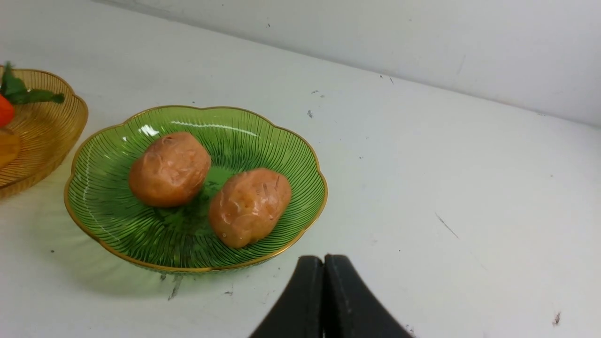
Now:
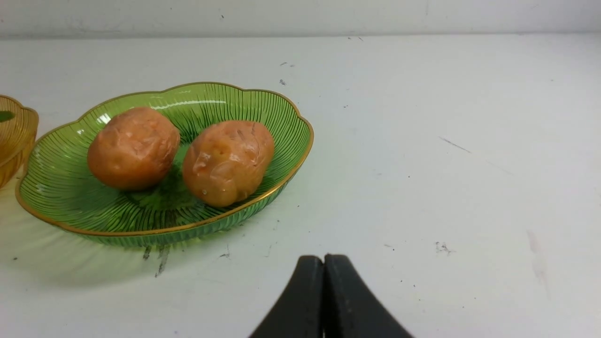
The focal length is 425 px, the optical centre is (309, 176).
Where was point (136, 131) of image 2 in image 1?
[176, 160]
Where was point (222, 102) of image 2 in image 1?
[253, 134]
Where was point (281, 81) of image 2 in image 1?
[309, 113]
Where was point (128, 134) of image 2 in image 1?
[169, 163]
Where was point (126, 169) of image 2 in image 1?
[161, 194]
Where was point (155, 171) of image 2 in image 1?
[184, 197]
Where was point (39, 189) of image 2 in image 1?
[82, 192]
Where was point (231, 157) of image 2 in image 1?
[253, 212]
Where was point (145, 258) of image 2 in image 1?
[162, 279]
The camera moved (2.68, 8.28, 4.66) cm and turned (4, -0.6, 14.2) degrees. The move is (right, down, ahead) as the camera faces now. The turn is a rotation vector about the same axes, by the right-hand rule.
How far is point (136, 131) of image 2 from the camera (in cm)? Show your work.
In image 1: (176, 160)
Lens distortion: small
Corrected for the turn = (176, 160) rotated by (-4, 0.6, -14.2) degrees = (184, 222)
Disparity in y = 222 - 131 = 91 px
Pixels from centre = 222 - 176 = 46 px
Depth = (focal length · move down - pixels from centre · move ahead) / disparity = (425 · 8.28 - 46 · 4.66) / 91 = (3519 - 214.36) / 91 = 3304.64 / 91 = 36.3 cm
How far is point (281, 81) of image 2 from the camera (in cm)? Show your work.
In image 1: (309, 113)
Lens distortion: small
Corrected for the turn = (309, 113) rotated by (-4, 0.6, -14.2) degrees = (302, 144)
Disparity in y = 144 - 81 = 63 px
Pixels from centre = 144 - 176 = -32 px
Depth = (focal length · move down - pixels from centre · move ahead) / disparity = (425 · 8.28 - (-32) · 4.66) / 63 = (3519 - (-149.12)) / 63 = 3668.12 / 63 = 58.2 cm
